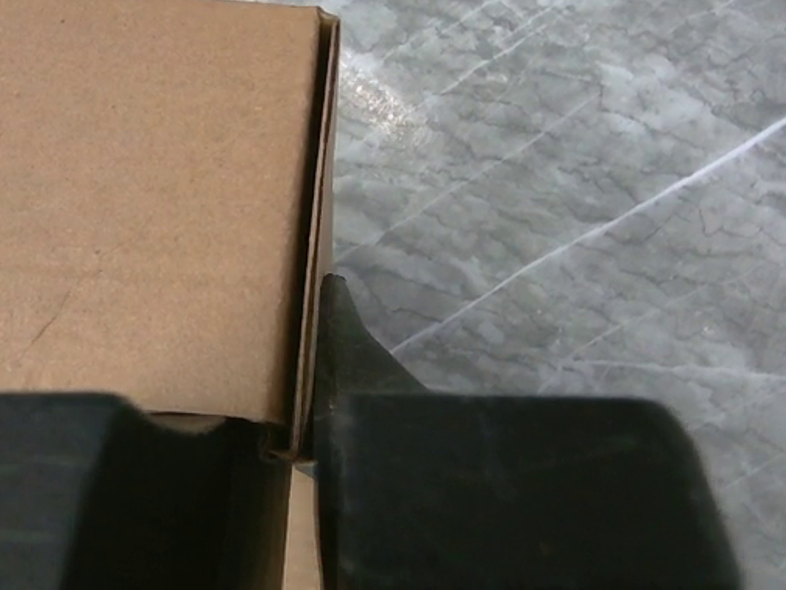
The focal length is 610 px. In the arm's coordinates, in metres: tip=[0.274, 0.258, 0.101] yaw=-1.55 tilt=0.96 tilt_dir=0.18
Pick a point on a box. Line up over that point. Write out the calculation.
Box: pixel (76, 179)
Spot straight below the gripper: (309, 289)
Offset right in the image ≈ -0.010 m
Offset up in the image ≈ 0.018 m
Image right, in the arm's axes = (cos(yaw), sin(yaw)) = (cos(-1.55), sin(-1.55)) = (0.021, -1.000)
Image up, in the arm's axes = (-sin(yaw), cos(yaw)) = (1.000, 0.021)
Move = offset right × image right + offset up × image up = -0.010 × (0.021, -1.000) + 0.018 × (1.000, 0.021) = (0.018, 0.010) m
New position = tip + move = (0.274, 0.258) + (0.018, 0.010) = (0.292, 0.268) m
Distance to move = √(0.018² + 0.010²) = 0.021 m
Lined up already (within 0.02 m)? 0.021 ≥ 0.02, so no
